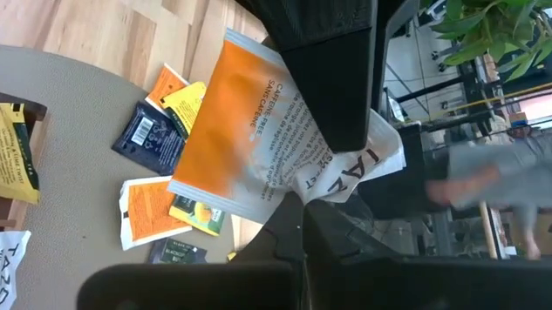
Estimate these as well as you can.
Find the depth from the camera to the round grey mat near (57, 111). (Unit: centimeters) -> 25.6 cm
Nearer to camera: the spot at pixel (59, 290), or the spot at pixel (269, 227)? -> The spot at pixel (269, 227)
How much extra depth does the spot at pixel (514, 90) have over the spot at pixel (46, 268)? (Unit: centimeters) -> 200.7 cm
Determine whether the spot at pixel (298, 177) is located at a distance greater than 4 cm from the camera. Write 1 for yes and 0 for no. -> 1
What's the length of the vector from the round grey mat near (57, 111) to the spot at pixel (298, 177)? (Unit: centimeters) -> 26.4 cm
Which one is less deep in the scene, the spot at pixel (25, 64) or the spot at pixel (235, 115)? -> The spot at pixel (235, 115)
